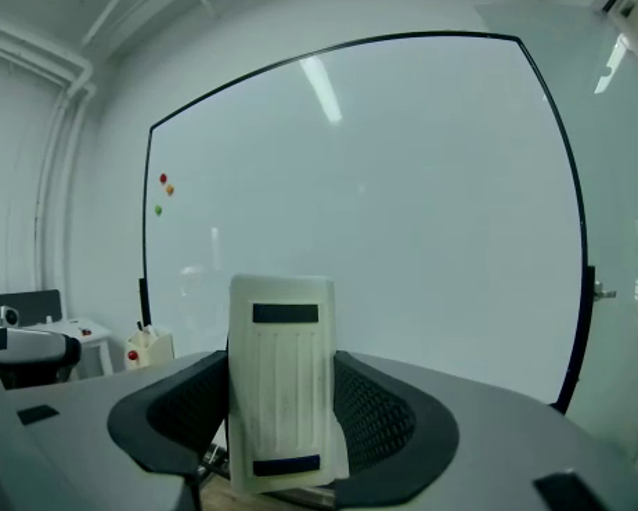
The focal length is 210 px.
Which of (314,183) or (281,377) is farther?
(314,183)

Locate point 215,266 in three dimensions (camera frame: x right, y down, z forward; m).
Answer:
(-0.258, 0.029, 0.482)

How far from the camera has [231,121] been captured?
18.26 inches

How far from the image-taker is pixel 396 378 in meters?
0.075

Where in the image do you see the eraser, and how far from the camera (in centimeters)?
(287,378), 9.8 centimeters

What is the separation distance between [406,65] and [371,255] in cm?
42.8

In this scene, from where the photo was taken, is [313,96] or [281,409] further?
[313,96]

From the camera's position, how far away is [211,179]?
0.482 metres

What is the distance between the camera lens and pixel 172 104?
891 mm

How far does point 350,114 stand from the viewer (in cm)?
39.3

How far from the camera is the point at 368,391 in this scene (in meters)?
0.076

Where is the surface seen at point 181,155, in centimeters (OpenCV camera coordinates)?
(-40.7, -30.4, 51.1)

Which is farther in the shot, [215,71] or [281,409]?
[215,71]

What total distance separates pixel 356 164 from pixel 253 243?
276 mm

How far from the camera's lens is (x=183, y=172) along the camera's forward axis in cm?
50.9

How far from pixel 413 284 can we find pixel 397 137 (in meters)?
0.282

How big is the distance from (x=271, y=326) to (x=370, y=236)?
326 millimetres

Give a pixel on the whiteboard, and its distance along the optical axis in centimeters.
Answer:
(400, 198), 37.9 centimeters

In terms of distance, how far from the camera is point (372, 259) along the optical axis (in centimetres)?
39.4
